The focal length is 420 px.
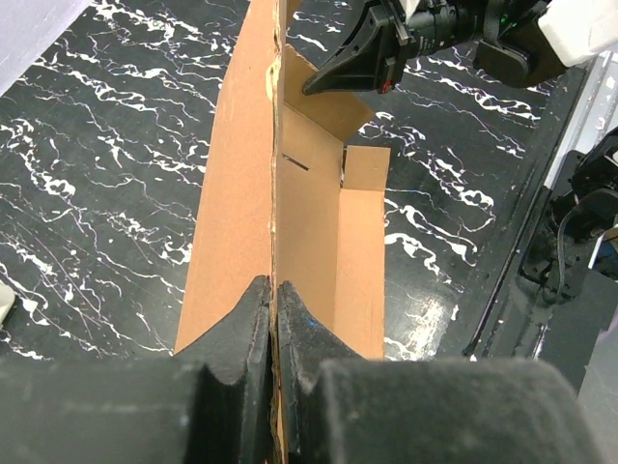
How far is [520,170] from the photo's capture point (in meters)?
0.58

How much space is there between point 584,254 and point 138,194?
0.57 m

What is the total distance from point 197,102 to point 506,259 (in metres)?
0.47

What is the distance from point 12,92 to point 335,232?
0.53 metres

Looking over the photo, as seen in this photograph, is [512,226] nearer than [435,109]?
Yes

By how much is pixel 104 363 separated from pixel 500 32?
1.549 ft

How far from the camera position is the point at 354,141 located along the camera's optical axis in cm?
58.5

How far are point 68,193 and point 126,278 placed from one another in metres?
0.15

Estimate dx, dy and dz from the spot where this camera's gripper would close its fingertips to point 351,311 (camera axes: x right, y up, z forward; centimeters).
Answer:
(6.0, -6.9, 32.0)

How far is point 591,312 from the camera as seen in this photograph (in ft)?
1.69

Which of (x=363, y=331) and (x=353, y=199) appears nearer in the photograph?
(x=363, y=331)

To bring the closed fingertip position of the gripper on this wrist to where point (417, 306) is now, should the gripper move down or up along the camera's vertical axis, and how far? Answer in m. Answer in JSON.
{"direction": "down", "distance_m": 0.071}

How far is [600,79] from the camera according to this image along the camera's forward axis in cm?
64.1

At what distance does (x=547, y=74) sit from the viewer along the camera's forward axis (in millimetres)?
404

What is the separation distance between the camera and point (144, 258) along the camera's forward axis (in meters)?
0.51

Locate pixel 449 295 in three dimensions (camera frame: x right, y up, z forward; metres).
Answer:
(0.169, -0.077, 0.517)

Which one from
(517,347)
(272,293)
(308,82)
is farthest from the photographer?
(517,347)

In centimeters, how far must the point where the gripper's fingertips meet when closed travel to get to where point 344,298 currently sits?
32.8

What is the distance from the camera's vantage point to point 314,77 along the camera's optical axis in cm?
45.9

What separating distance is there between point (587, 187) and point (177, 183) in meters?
0.48

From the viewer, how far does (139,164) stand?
1.831ft

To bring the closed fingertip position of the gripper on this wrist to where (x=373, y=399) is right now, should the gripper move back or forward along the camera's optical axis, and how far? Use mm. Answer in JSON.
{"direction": "back", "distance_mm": 117}

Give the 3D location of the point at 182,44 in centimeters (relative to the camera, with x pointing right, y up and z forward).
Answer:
(-19.7, 28.9, 63.4)

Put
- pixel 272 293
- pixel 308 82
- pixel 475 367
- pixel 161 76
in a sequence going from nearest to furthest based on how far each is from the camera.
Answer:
pixel 475 367 < pixel 272 293 < pixel 308 82 < pixel 161 76

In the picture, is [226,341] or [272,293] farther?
[272,293]

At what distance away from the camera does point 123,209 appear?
53.4cm

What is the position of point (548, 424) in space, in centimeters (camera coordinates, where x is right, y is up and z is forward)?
(1.8, -1.4, 3.1)
